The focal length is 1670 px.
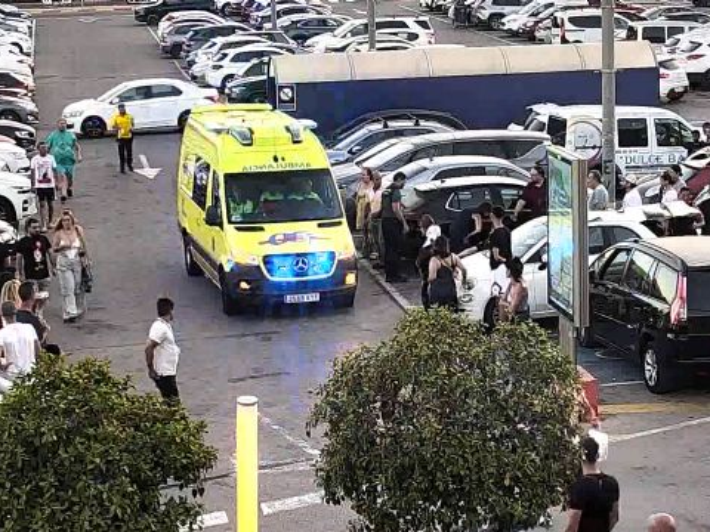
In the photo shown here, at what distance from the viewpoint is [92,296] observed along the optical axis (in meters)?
24.1

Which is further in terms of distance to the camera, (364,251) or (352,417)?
(364,251)

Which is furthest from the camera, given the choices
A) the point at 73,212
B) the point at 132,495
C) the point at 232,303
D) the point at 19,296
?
the point at 73,212

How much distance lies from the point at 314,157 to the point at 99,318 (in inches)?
145

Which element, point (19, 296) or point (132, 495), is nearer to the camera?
point (132, 495)

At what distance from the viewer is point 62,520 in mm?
9272

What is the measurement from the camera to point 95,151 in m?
37.2

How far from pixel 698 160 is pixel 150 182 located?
11487 millimetres

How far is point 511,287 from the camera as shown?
1863cm

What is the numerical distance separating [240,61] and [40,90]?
6483mm

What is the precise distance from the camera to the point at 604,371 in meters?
19.4

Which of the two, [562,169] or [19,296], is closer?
[562,169]

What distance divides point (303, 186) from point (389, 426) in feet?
41.2

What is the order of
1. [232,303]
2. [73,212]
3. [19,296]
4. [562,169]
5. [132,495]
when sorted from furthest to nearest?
[73,212] > [232,303] > [19,296] > [562,169] > [132,495]

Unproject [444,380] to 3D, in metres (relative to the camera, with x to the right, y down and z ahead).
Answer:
(0.57, 0.73, 10.63)

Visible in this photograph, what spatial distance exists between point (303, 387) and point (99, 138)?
21136 mm

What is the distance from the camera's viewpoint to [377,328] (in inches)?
866

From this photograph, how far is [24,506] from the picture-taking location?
9220mm

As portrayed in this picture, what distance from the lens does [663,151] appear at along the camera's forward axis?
30327 millimetres

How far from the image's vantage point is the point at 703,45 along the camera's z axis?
44545mm

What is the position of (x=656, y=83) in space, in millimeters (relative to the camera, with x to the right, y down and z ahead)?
(6291, -3818, 34946)

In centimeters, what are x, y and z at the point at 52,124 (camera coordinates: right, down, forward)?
(-743, -347, 4122)

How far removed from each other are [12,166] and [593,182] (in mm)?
12214
